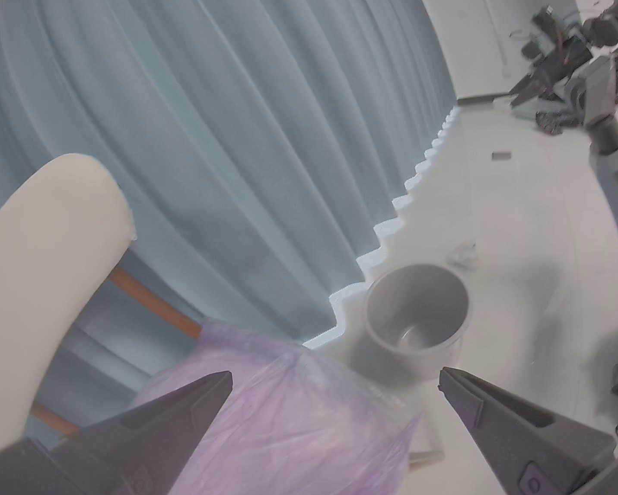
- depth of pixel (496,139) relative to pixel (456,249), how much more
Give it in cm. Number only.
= 35.0
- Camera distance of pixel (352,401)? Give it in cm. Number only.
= 14.4
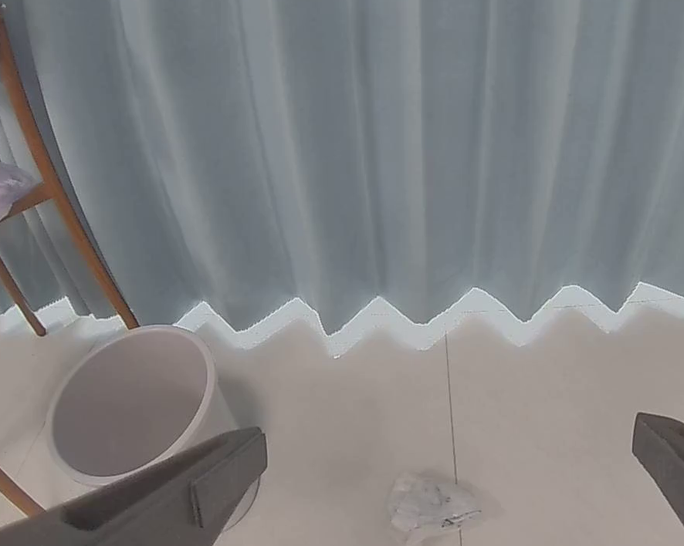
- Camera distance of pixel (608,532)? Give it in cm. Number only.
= 39.8
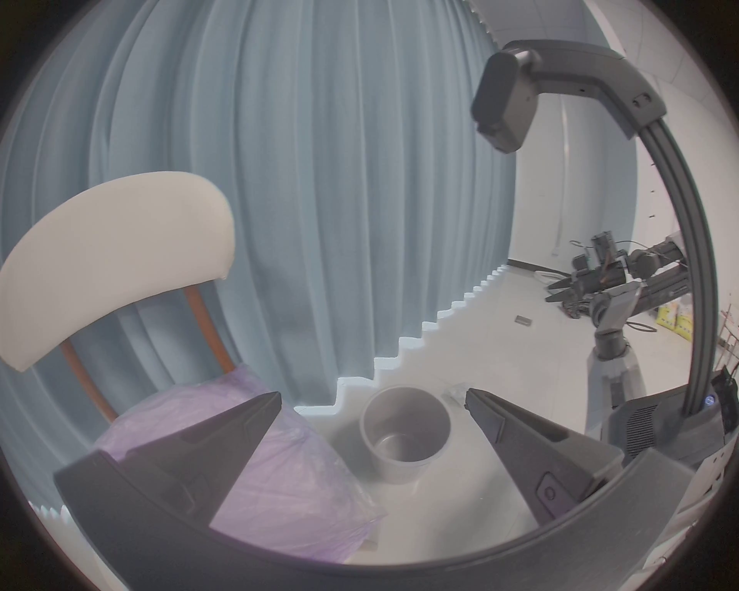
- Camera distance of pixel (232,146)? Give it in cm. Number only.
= 33.4
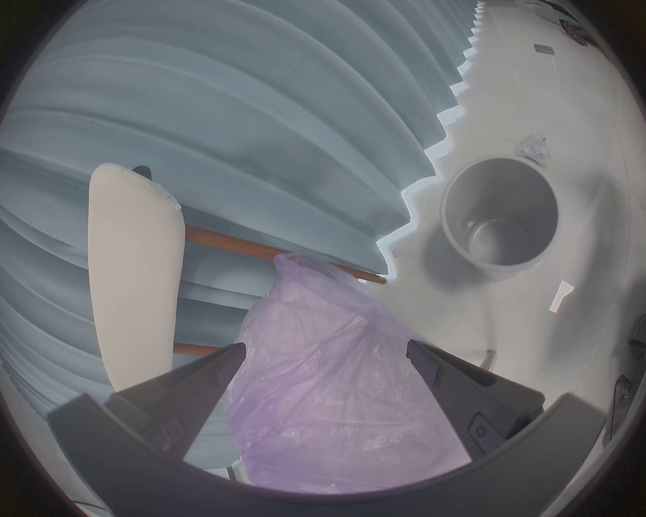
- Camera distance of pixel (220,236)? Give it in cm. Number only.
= 27.7
